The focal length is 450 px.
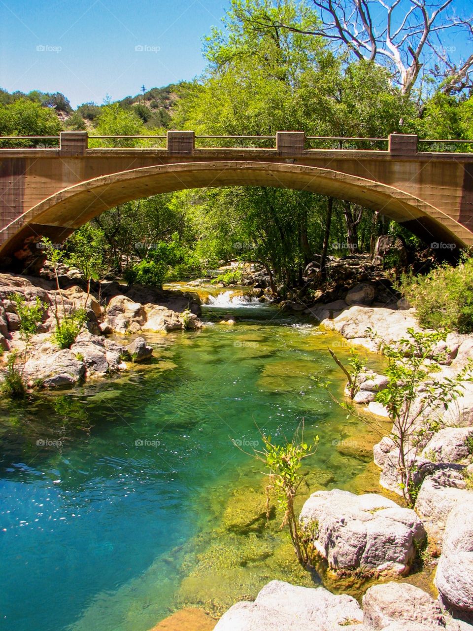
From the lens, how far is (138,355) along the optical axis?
1238 cm

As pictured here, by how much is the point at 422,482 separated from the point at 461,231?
12775mm

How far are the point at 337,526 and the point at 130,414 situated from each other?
5.08 metres

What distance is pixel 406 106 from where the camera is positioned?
21.4 metres

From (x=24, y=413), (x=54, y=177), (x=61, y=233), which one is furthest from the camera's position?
(x=61, y=233)

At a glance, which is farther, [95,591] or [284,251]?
[284,251]

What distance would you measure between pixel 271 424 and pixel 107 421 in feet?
9.79

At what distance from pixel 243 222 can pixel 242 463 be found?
16.4 metres

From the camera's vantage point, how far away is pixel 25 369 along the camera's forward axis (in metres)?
10.1

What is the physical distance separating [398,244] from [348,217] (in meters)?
6.66

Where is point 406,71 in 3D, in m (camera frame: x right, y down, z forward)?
(9.26, -13.28, 24.61)

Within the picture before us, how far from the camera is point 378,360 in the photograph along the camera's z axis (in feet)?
42.1

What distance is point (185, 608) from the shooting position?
13.4ft

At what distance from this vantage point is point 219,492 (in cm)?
603

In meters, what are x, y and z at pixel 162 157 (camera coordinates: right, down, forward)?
(-2.60, -5.60, 15.99)

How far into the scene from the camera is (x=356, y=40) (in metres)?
25.6

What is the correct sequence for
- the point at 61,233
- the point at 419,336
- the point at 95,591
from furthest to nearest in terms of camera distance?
the point at 61,233 → the point at 419,336 → the point at 95,591

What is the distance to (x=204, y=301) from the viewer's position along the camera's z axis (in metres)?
24.7

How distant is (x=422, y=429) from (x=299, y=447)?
6.26 ft

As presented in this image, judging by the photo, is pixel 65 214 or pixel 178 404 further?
pixel 65 214

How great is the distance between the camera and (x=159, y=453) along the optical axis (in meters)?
7.11

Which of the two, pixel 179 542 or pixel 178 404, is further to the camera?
pixel 178 404

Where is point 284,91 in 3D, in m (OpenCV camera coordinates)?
(2.29, -10.80, 21.81)
